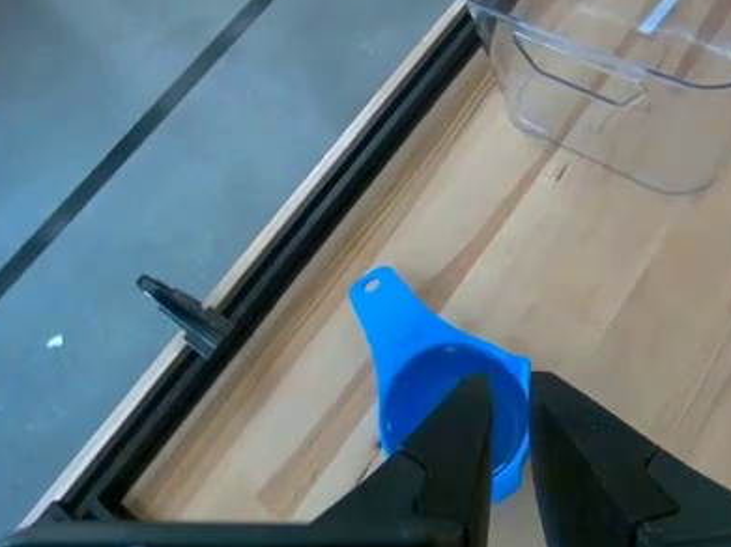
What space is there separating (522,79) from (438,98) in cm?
8.6

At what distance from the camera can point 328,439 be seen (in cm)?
34.8

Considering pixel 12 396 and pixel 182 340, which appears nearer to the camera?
pixel 182 340

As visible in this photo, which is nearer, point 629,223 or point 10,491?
point 629,223

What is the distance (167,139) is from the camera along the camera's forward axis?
1.77 metres

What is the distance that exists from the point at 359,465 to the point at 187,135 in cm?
155.8

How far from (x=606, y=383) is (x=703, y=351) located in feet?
0.18

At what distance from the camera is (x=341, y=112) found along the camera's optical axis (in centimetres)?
158.6

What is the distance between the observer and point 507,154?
39.0 cm

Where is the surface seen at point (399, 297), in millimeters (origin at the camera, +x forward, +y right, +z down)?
(326, 19, 13)

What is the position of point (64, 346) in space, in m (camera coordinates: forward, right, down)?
(1.581, -0.717, 0.179)

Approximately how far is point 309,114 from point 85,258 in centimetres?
68.5

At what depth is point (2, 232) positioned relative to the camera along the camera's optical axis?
6.029 feet

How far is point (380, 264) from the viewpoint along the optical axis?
386 mm

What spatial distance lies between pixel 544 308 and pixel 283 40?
5.335 feet

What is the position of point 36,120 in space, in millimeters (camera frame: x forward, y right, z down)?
(1995, -970, -456)

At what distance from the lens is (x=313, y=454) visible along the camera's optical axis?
1.140 feet

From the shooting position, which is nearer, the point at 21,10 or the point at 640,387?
the point at 640,387

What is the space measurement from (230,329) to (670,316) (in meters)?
0.25

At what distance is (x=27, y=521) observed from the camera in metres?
0.38

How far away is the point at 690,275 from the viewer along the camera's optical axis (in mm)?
316

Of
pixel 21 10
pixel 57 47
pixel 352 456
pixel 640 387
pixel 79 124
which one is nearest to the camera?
pixel 640 387

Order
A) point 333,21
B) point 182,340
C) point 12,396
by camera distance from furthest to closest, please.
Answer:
point 333,21
point 12,396
point 182,340
